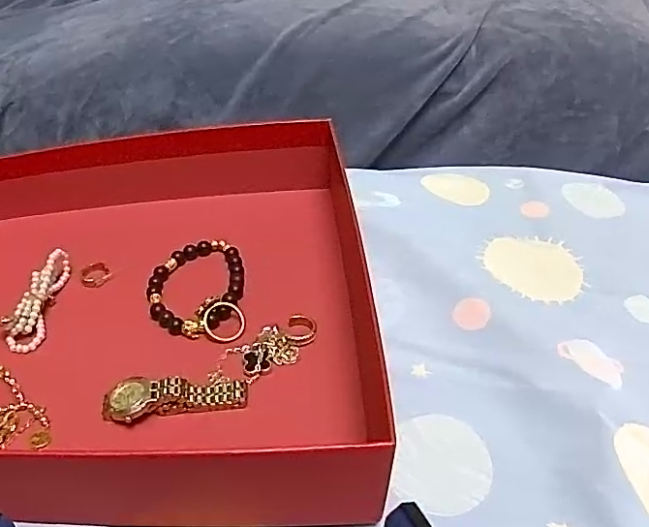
the depth at the separate gold wristwatch near (172, 392)? (in mm)
Answer:
238 millimeters or so.
In terms of depth, which comes first from the camera: point (58, 404) or point (262, 248)?
Answer:
Point (58, 404), it seems.
Tell me the distance from the viewpoint to point (614, 217). (in mm)
Answer:
Its depth is about 381 millimeters.
Need depth of point (103, 329) from the camera. (in mm)
Answer:
It's roughly 287 millimeters from the lens.
Compute the depth of point (553, 449) in camera coordinates. (in mm)
Answer:
I'd estimate 232 millimeters.
If you measured straight from point (614, 217) to the separate gold wristwatch near (172, 392) with a ruler, what would you get? (in mm)
Answer:
approx 315 millimeters
Point (568, 326) closer than 200 millimeters to the lens?
Answer:
Nope
